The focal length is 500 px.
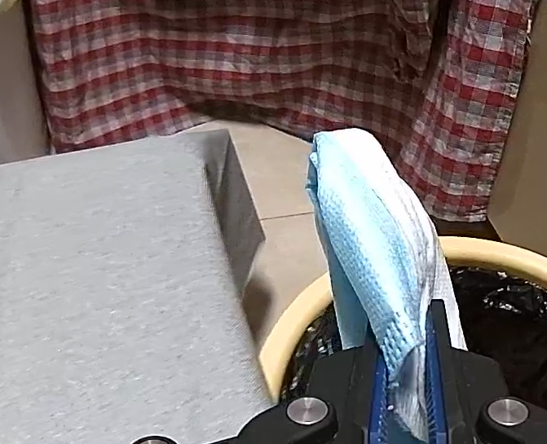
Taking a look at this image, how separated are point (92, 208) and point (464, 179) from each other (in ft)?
1.417

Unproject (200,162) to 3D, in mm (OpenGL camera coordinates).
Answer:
(-55, 42, -366)

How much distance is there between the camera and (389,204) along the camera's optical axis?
0.113 metres

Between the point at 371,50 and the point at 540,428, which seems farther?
the point at 371,50

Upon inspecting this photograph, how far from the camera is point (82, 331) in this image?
0.271 meters

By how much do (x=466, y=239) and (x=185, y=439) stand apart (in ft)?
0.778

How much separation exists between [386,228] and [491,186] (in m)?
0.526

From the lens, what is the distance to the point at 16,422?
23.2 cm

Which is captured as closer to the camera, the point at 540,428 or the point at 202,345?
the point at 540,428

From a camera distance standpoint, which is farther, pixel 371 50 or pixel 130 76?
pixel 130 76

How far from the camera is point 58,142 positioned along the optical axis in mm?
805

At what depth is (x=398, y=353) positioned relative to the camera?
0.320 feet

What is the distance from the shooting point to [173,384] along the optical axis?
0.825 feet

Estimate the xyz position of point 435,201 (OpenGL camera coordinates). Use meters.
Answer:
(0.205, 0.025, -0.612)

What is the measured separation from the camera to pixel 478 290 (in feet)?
1.135

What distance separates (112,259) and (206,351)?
0.089 metres

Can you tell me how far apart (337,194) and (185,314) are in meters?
0.190

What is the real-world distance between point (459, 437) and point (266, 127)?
2.768 ft

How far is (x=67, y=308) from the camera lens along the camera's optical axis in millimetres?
281

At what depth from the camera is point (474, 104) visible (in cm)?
52.1

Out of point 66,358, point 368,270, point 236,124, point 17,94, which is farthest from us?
point 236,124

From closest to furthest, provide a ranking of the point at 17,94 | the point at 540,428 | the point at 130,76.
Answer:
1. the point at 540,428
2. the point at 17,94
3. the point at 130,76

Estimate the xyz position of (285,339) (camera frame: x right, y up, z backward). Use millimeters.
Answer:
(5, -69, -294)
